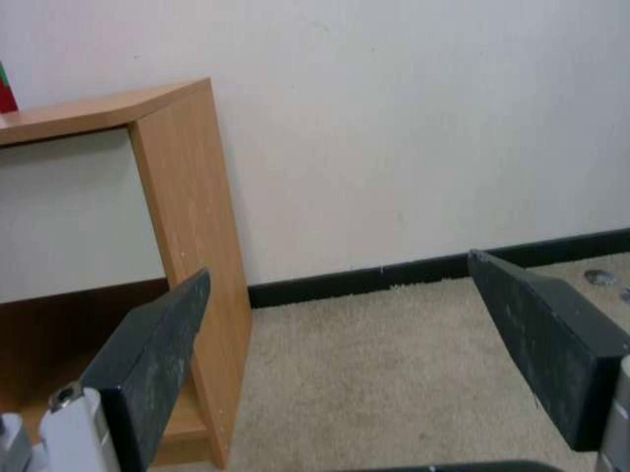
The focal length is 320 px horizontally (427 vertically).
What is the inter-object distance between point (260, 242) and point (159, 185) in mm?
431

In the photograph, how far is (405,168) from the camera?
788 mm

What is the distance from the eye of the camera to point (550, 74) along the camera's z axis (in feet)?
2.42

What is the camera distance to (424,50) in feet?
2.31

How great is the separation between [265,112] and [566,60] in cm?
69.2

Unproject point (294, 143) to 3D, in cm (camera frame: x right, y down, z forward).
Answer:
(-5.4, -16.4, 75.0)

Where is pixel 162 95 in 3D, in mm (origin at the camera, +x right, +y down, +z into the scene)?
(-209, -144, 430)

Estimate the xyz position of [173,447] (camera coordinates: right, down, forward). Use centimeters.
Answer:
(-25.3, 27.7, 55.8)

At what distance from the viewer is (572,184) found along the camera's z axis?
2.728 ft

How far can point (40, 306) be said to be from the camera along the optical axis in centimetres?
64.1

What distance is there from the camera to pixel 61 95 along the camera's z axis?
0.68 metres

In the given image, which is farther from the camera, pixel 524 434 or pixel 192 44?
pixel 192 44

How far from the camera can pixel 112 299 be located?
2.550 feet

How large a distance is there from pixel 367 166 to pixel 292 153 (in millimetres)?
182

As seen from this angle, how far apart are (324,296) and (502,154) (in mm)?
527

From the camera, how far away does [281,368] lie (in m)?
0.71

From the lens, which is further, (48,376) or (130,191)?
(48,376)

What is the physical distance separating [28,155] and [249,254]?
0.50 metres

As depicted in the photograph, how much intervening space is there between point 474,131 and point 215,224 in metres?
0.62

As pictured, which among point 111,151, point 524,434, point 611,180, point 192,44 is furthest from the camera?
point 611,180

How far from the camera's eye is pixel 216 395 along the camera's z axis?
53.4cm

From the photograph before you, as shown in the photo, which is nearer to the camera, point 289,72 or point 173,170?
point 173,170

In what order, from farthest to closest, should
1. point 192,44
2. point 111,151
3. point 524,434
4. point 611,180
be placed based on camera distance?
point 611,180, point 192,44, point 524,434, point 111,151
